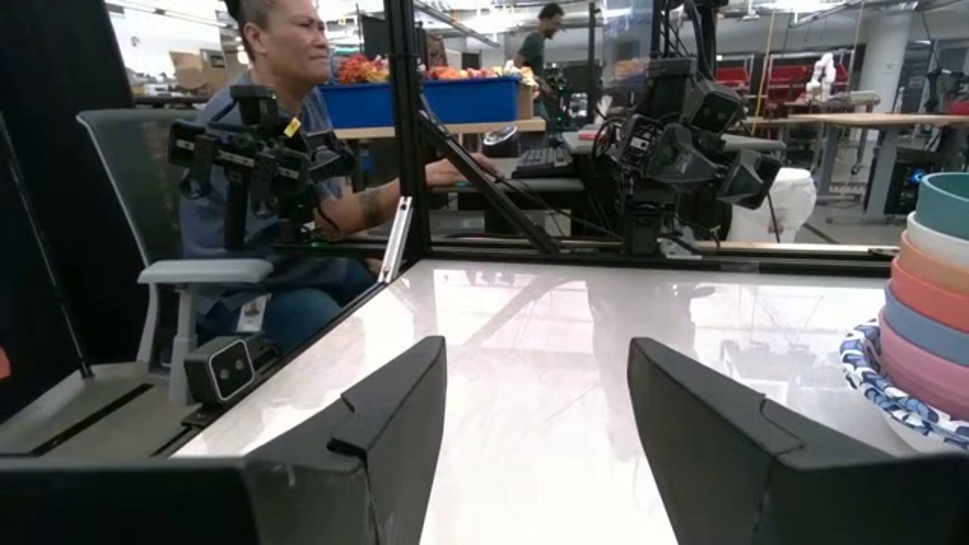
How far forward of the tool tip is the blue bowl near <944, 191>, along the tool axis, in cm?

around 19.5cm

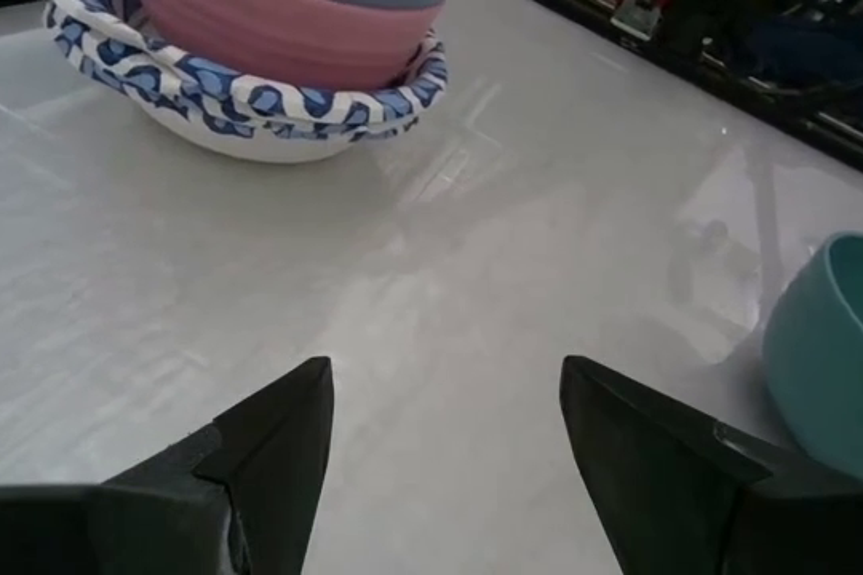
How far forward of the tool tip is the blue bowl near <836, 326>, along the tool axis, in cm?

around 10.0cm

